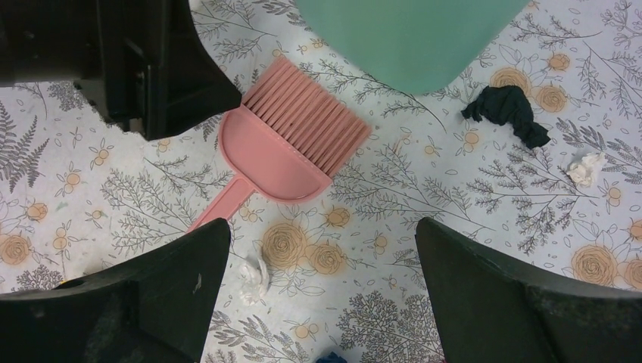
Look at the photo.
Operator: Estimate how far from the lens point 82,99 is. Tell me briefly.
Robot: 0.324m.
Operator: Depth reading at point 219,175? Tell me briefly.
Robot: 0.310m.
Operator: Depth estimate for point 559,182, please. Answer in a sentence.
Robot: I'd say 0.303m.
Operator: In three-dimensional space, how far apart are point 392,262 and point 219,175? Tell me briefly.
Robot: About 0.180m, straight-line.
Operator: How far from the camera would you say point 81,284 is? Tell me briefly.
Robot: Maybe 0.075m.
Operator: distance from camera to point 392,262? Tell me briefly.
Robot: Close to 0.296m.
